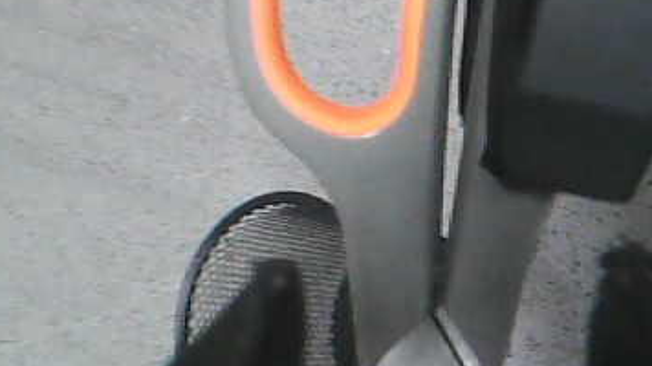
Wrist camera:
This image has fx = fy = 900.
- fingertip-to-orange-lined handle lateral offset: Left: 0.010 meters
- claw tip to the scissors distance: 0.015 meters
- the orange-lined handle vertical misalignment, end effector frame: Up: 0.024 meters
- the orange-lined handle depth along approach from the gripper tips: 0.013 meters
